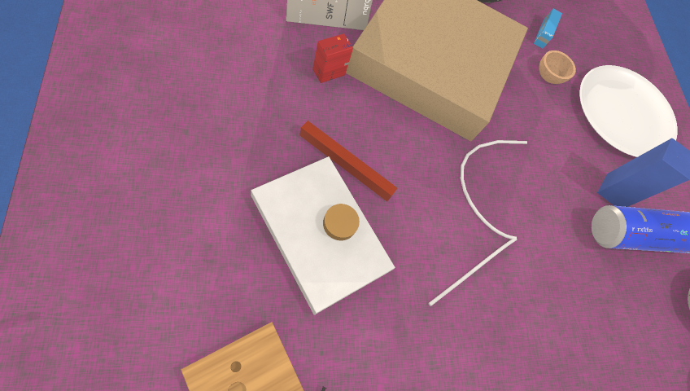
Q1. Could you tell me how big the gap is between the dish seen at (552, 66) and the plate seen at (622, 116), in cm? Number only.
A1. 2

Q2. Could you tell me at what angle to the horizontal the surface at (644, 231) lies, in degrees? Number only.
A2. 27

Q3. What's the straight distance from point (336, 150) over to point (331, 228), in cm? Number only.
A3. 10

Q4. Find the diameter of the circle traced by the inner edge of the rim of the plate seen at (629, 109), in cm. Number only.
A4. 16

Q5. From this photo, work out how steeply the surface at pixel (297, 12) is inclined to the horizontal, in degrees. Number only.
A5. 67

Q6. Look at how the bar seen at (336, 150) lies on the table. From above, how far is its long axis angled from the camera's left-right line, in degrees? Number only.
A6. 36

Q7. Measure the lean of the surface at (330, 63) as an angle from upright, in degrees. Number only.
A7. 0

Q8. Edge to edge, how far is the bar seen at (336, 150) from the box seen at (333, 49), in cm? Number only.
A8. 7

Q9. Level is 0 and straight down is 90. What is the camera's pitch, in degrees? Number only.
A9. 65

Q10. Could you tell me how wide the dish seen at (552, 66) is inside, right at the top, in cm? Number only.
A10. 4

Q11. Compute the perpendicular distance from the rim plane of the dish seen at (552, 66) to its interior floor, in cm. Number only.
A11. 2

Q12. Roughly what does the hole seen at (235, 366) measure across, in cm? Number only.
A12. 1

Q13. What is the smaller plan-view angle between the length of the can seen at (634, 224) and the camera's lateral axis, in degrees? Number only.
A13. 0

